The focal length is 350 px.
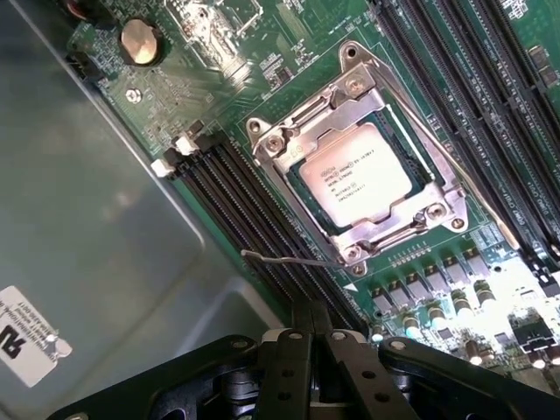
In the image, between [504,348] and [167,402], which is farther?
[504,348]

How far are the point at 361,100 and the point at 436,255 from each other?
3.43 inches

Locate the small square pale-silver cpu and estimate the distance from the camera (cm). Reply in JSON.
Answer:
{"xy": [352, 182], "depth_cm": 16.3}

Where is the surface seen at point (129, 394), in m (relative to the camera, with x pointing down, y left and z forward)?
(0.042, 0.035, 0.079)

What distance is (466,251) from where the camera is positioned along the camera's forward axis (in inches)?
6.63

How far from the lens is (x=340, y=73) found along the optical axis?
0.498ft

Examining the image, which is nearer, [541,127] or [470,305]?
[541,127]

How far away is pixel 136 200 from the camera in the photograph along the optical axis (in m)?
0.175

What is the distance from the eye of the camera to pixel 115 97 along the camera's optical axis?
18.7 cm

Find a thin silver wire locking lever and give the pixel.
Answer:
[293, 260]

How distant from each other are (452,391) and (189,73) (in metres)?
0.168

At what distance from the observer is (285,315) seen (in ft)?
0.709

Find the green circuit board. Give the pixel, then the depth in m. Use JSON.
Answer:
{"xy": [262, 79], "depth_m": 0.162}

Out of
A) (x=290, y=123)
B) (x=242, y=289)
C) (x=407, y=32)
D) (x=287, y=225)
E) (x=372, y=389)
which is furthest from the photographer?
(x=242, y=289)

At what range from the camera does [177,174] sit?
0.180m

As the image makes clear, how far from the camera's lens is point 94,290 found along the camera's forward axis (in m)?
0.135

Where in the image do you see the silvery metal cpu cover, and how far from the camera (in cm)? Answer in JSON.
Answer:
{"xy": [325, 114], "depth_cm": 15.5}

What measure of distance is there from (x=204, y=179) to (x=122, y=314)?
0.080 metres

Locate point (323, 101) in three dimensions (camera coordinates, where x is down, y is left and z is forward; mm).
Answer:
(-50, -19, 153)

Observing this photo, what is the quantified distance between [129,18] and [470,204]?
187 mm

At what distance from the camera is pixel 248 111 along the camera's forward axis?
171 millimetres
